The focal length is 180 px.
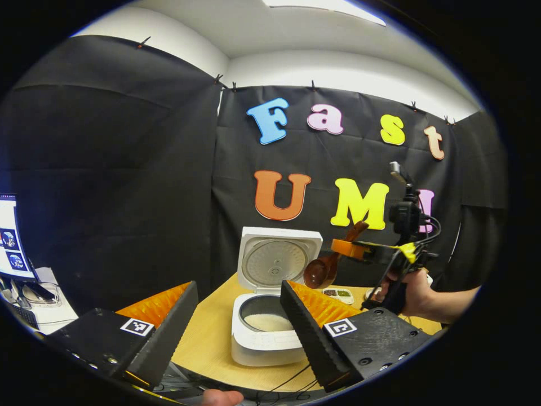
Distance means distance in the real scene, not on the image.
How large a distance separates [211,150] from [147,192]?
47.5 cm

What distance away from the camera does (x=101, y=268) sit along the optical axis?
0.445 m

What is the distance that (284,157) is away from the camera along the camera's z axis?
971 millimetres

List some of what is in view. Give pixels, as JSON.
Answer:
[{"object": "rice cooker", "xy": [265, 330]}, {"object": "spoon", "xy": [323, 270]}, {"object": "monitor", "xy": [2, 235]}]

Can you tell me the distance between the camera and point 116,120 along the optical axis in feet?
1.488

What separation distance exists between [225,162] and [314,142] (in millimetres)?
532

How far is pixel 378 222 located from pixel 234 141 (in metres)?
0.993

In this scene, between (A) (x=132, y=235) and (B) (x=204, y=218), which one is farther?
(B) (x=204, y=218)

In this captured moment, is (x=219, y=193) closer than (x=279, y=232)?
No

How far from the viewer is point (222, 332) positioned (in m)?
0.393

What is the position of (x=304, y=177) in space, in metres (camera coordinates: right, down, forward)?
(0.186, -0.153, 0.949)

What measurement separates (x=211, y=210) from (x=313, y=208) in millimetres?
582

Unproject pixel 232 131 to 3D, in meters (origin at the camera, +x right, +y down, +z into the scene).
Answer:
(-0.223, -0.508, 1.011)

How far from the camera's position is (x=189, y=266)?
87.1cm

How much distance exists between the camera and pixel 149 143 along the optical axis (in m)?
0.635

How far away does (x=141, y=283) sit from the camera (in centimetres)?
61.5

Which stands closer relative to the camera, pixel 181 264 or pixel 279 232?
pixel 279 232

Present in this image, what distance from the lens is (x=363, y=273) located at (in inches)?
34.09
